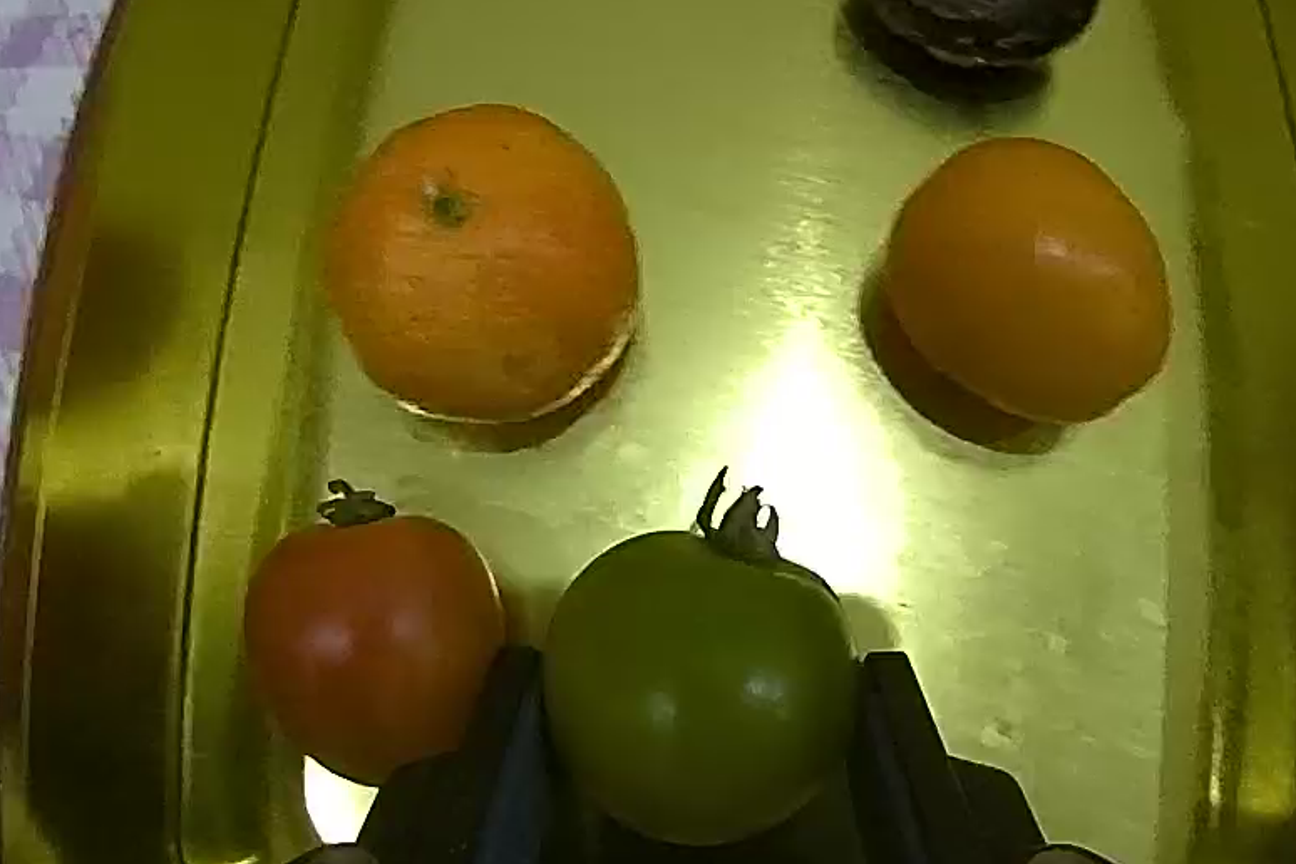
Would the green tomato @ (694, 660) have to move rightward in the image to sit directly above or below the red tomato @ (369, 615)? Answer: no
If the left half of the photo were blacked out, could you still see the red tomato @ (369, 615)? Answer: no
